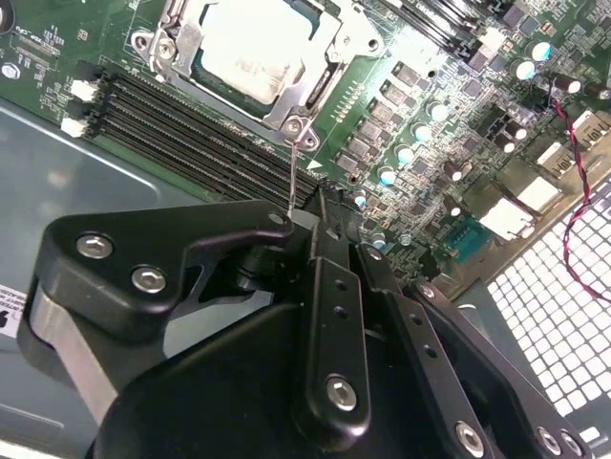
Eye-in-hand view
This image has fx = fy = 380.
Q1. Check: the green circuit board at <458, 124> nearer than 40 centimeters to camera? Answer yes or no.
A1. yes

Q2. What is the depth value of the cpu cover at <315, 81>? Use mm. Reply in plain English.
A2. In this image, the depth of the cpu cover at <315, 81> is roughly 180 millimeters.

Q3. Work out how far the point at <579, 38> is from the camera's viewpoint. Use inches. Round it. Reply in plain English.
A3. From the viewpoint of this photo, the point at <579, 38> is 7 inches away.

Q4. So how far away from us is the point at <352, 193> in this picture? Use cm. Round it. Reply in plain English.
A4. From the viewpoint of this photo, the point at <352, 193> is 21 centimeters away.

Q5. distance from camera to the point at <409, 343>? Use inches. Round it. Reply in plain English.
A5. The range from the camera to the point at <409, 343> is 3 inches.

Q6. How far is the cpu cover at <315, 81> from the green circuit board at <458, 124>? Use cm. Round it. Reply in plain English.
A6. A string stretched from the cpu cover at <315, 81> to the green circuit board at <458, 124> would measure 8 centimeters.

